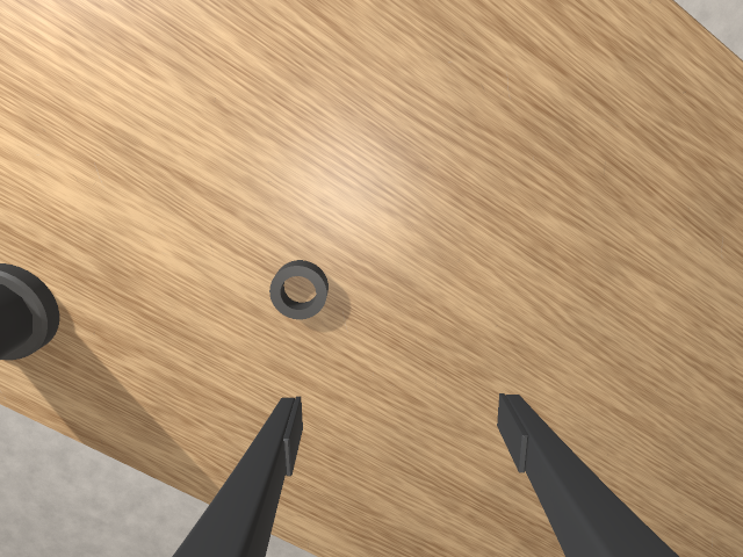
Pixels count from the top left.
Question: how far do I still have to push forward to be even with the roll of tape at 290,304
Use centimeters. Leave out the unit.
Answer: 25.4

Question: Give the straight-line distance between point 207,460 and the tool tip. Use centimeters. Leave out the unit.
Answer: 40.0

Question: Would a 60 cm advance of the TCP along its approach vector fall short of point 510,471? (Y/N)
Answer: N

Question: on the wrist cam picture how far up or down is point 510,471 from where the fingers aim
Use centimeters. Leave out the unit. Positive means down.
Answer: 24.6

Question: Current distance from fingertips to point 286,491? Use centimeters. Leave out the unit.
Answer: 39.8

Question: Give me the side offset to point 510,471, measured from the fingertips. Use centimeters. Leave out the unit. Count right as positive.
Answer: 14.2

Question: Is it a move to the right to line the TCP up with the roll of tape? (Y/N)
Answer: N

